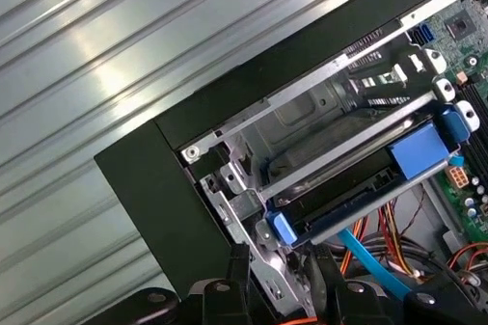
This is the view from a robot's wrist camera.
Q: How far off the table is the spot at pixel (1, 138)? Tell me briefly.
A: Its height is 0.0 cm.
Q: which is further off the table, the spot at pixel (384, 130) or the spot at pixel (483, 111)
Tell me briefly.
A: The spot at pixel (384, 130) is higher.
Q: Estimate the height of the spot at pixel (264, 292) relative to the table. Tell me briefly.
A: Its height is 17.0 cm.
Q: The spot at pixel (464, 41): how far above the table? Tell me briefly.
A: It's 2.0 cm up.
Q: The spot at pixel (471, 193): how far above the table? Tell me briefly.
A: It's 2.2 cm up.
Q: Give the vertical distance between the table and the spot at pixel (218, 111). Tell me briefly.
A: It's 17.5 cm up.
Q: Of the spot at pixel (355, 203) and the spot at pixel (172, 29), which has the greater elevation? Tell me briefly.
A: It's the spot at pixel (355, 203).
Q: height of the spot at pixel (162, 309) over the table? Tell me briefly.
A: Its height is 26.4 cm.
